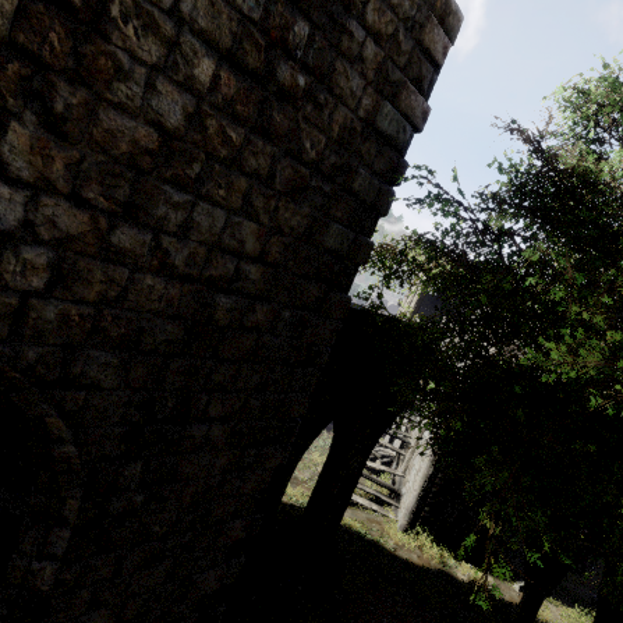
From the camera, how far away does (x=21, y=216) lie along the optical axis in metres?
3.54

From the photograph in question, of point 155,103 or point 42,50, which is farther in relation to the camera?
point 155,103

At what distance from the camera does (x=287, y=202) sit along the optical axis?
521 cm

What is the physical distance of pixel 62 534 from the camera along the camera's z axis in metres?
4.76

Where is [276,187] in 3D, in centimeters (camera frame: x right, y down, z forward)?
(-37, -138, 502)

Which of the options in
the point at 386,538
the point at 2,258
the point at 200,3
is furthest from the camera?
the point at 386,538

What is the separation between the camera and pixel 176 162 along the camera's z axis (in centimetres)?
417

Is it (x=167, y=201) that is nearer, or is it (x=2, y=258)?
(x=2, y=258)

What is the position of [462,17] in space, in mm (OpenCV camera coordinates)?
(2111, -4076, 6055)

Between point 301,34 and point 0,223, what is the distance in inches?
128

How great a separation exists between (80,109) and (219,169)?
128cm

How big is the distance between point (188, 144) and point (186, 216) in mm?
668

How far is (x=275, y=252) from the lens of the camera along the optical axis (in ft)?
17.6

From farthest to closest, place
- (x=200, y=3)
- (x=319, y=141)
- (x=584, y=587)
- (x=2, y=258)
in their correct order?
(x=584, y=587) > (x=319, y=141) > (x=200, y=3) > (x=2, y=258)

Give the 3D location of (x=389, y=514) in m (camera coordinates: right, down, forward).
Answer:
(2.82, 7.22, 15.62)

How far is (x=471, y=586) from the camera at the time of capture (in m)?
12.7

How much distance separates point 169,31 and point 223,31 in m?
0.52

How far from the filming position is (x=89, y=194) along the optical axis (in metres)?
3.80

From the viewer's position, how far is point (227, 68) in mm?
4165

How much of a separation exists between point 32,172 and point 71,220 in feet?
1.45

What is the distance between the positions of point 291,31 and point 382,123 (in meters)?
1.68

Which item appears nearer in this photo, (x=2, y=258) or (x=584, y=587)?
(x=2, y=258)

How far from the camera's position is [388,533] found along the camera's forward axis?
46.7ft
